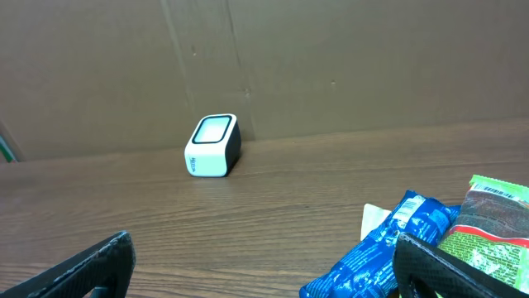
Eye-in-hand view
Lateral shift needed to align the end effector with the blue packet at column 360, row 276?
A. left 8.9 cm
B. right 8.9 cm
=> B
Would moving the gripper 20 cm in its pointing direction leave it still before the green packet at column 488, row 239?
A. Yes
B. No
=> B
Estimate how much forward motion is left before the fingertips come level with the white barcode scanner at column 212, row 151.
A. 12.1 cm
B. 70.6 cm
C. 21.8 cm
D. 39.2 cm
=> D
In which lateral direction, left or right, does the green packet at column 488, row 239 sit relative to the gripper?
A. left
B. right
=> B
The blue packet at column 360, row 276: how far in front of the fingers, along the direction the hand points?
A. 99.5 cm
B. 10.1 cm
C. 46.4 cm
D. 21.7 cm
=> B
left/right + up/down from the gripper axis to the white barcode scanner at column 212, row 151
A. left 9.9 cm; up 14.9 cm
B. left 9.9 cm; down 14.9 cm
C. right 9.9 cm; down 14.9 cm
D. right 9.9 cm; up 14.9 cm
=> B
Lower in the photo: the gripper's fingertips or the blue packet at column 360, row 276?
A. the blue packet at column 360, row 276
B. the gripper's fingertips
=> A
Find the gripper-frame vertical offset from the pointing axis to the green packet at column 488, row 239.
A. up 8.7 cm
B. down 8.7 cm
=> B
